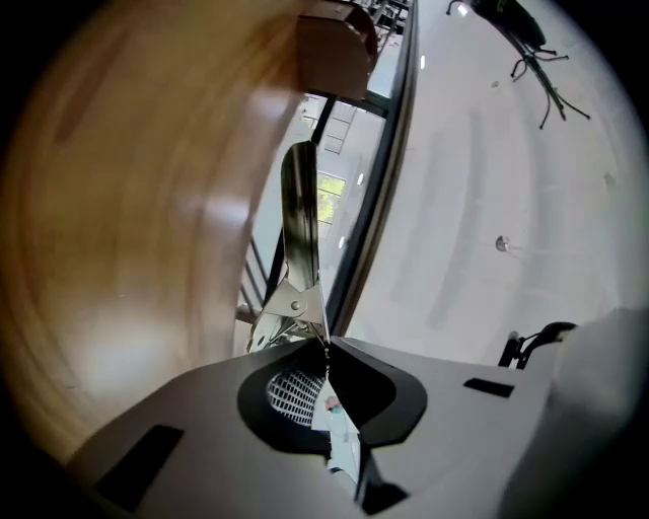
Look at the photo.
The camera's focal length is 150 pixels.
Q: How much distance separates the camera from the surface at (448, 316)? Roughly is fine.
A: 92 in
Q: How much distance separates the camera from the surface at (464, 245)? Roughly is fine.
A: 92 in
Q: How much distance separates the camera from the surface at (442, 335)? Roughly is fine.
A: 92 in
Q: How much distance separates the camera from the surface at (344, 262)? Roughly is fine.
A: 16 in
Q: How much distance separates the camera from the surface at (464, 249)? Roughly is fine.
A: 92 in
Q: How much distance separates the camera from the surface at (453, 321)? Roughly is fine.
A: 87 in
